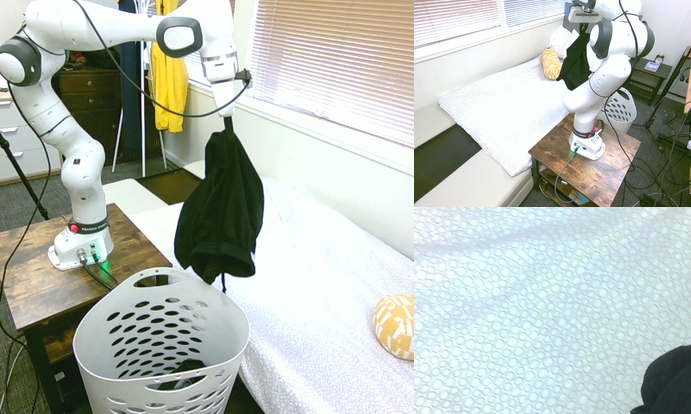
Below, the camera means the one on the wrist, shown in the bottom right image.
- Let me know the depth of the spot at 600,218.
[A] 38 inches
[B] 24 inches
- [A] 38 inches
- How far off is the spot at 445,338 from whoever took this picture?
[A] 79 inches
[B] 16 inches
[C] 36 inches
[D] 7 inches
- [C] 36 inches
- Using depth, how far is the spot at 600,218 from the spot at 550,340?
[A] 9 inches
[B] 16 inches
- [A] 9 inches
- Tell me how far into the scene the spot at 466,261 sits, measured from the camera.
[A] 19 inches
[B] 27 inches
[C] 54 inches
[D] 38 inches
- [D] 38 inches
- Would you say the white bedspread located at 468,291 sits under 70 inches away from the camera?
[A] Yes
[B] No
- [A] Yes
